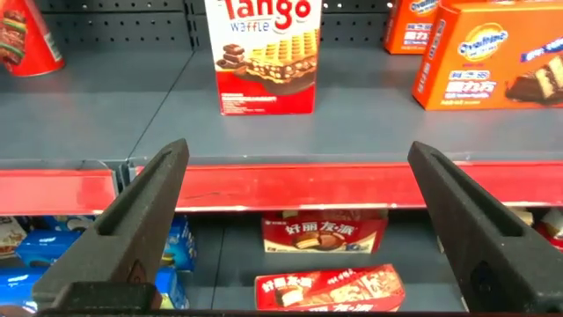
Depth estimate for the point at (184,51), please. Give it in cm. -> Roughly 47.6 centimetres
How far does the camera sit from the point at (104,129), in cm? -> Roughly 28.3 centimetres
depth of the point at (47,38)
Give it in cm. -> Roughly 38.3 centimetres
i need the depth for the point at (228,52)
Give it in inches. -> Roughly 10.3 inches
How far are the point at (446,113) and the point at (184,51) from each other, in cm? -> Roughly 39.9 centimetres
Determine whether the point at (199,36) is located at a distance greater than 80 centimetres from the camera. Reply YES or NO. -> NO
